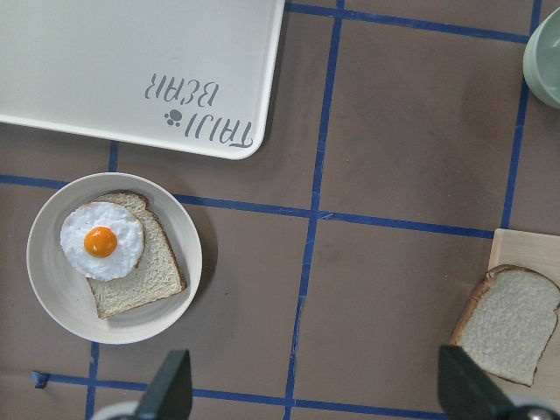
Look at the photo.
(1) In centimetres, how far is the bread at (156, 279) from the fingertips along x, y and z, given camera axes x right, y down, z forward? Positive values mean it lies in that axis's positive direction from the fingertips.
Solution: -16.2, 2.5, 31.5
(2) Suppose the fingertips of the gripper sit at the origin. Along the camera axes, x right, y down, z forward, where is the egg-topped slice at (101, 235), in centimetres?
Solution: -21.7, -2.8, 29.6
